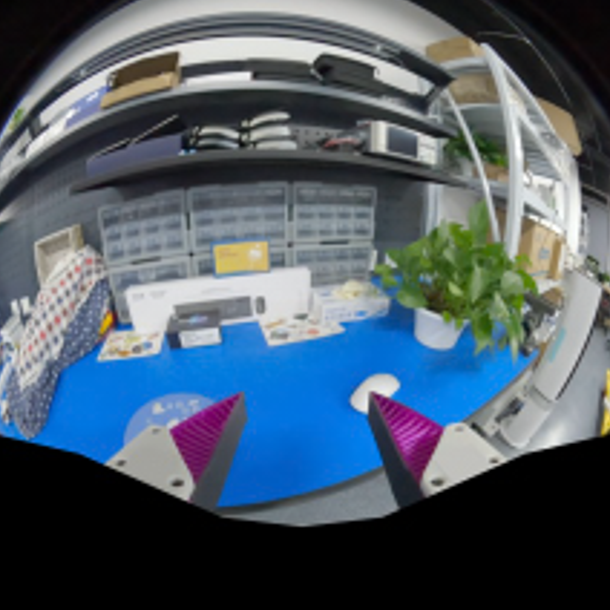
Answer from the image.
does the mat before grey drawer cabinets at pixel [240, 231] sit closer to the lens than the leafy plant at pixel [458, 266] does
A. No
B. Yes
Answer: A
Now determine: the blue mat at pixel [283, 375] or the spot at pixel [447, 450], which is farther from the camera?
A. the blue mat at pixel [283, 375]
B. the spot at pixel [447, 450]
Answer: A
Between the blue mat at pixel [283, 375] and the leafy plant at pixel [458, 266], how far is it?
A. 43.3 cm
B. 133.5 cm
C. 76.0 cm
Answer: A
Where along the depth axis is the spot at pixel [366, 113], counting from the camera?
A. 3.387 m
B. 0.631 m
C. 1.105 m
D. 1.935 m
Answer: B
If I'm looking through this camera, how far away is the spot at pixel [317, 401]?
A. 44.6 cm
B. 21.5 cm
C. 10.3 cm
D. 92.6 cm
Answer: A
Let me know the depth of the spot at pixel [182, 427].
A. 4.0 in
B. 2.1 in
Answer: A
